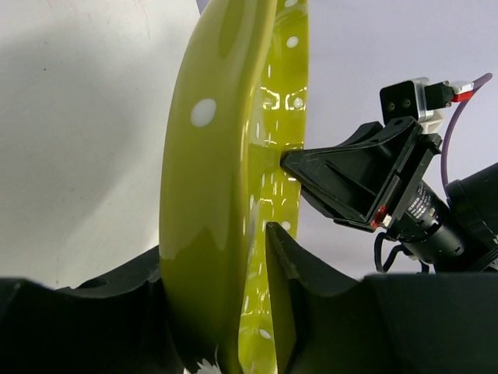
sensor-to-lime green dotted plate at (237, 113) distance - 71 millimeters
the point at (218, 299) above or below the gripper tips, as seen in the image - below
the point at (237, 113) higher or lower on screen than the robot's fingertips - higher
